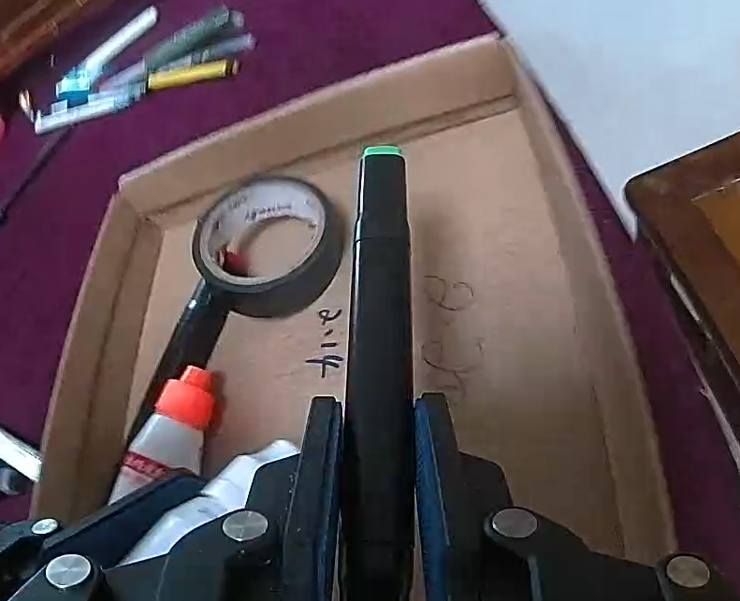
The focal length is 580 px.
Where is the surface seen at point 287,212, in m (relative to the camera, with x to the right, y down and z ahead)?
(-0.036, -0.038, 0.246)

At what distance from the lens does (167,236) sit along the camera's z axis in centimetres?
29.2

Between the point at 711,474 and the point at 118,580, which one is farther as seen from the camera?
the point at 711,474

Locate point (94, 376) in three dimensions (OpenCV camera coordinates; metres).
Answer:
(-0.122, 0.035, 0.233)

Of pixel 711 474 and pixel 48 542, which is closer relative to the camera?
pixel 48 542

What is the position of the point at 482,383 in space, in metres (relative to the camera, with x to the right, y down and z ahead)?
(0.036, 0.027, 0.180)

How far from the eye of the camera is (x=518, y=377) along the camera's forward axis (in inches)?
6.94

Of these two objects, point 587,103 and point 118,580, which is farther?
point 587,103

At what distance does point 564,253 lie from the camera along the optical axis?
0.190 metres

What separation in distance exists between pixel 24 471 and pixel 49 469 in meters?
0.054

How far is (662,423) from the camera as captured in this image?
0.160 meters

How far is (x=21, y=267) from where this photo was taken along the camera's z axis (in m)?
0.352

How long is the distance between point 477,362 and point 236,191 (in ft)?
0.405

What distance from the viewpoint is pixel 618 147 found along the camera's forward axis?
3.756ft

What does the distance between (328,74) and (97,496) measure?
10.18 inches

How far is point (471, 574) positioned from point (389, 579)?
0.035 m

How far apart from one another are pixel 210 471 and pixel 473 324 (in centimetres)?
11.1

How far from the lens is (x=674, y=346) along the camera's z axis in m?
0.171

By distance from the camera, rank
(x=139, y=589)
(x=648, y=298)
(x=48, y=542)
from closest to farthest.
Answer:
(x=139, y=589) → (x=48, y=542) → (x=648, y=298)

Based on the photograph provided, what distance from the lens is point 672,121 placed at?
112.5 cm

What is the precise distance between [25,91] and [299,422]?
1.894 ft

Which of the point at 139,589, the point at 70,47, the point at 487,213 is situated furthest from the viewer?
the point at 70,47

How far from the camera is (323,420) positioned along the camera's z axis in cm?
11.1
